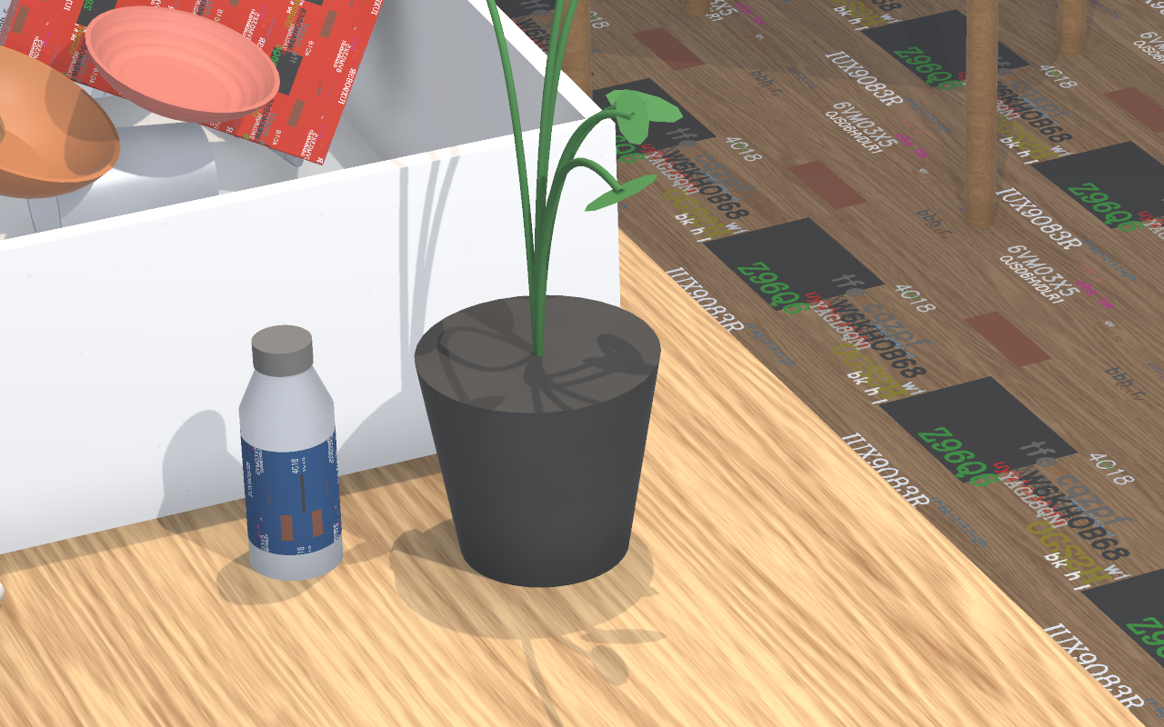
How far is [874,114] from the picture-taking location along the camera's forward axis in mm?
4384

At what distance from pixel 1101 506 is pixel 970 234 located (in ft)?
1.610

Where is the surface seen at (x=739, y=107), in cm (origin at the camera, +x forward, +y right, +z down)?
(440.5, 15.0, -24.4)

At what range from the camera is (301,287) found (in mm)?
2355

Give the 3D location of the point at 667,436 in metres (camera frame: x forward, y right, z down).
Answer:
(2.441, 0.045, 0.039)

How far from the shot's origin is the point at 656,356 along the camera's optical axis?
2288mm

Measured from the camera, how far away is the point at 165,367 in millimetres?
2345

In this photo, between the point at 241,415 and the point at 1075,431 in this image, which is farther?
the point at 1075,431

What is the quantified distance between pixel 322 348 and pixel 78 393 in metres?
0.130

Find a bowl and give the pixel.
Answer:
(181,64)

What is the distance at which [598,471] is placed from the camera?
7.466 feet

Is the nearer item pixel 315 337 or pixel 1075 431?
pixel 315 337

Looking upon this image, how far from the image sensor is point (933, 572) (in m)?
2.313

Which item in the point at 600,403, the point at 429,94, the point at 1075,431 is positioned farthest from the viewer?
the point at 1075,431

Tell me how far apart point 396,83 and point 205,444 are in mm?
376

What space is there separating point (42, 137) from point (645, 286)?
34.8 cm

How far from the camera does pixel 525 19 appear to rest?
15.081 feet

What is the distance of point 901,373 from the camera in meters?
3.937
